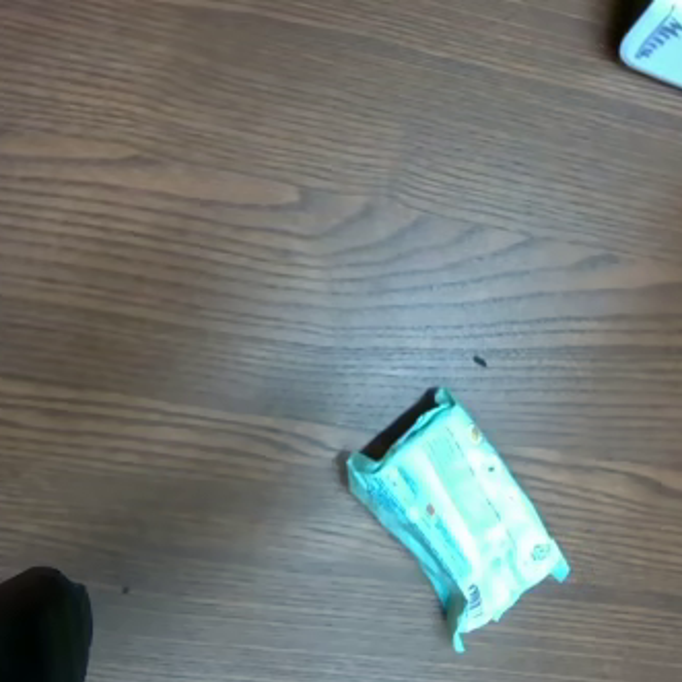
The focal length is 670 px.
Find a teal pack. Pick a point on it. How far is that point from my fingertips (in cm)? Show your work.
Where the fingertips would meet: at (395, 610), depth ≈ 9.5 cm
Teal pack: at (441, 493), depth ≈ 33.8 cm
Forward = object depth - fingertip depth = 33.8 - 9.5 = 24.3 cm
Right of the fingertips ≈ 2.1 cm
Down from the fingertips ≈ 2.7 cm
Straight-line distance = sqrt(forward^2 + right^2 + down^2) = sqrt(24.3^2 + 2.1^2 + 2.7^2) = 24.5 cm
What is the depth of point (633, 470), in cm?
39.1
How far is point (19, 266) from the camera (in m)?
0.327
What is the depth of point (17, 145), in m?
0.328
